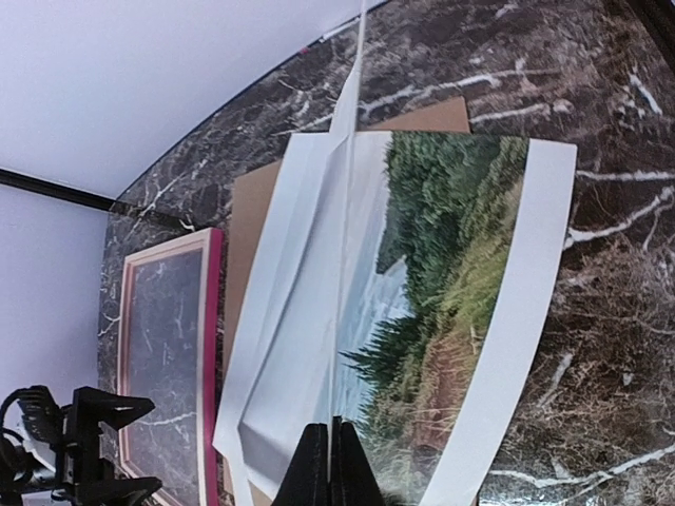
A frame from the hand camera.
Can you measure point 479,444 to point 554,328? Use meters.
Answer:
It's about 0.096 meters.
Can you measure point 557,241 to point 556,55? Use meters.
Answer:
It's about 0.159 meters.
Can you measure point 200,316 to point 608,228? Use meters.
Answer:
It's about 0.437 meters.
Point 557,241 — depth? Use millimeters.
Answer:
It's 212 millimeters away.
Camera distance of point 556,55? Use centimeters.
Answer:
Roughly 22.5 centimeters.
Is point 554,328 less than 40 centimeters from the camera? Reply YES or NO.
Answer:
YES
